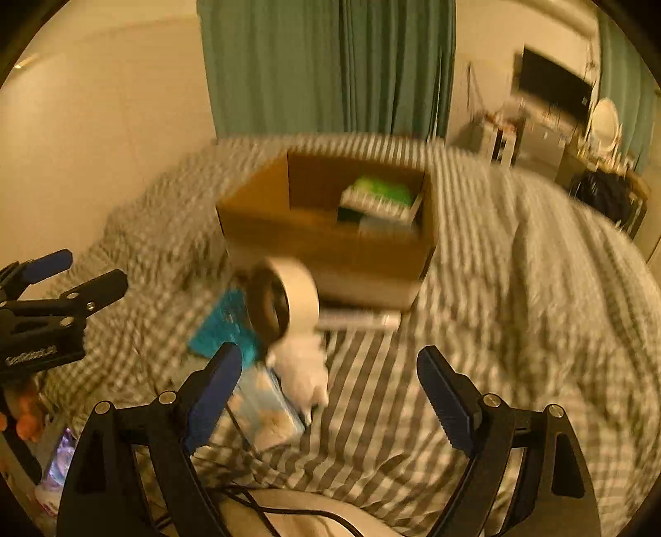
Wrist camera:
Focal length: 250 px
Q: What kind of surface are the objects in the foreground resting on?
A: They are on a bed with a checked, crumpled cover.
Q: nearer the camera? the spot at column 355, row 129 or the open cardboard box @ column 326, row 244
A: The open cardboard box @ column 326, row 244
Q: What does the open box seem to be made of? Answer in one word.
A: Cardboard
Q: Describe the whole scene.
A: A bed with a rumpled checked cover holds an open brown box with a green and white item inside, and in front of it are a roll of tape, a blue packet, a small white figure and a pale packet. Black gripper jaws reach in from the bottom, and another gripper is partly visible on the left. Behind the bed are green curtains, a wall-mounted screen and a round mirror.
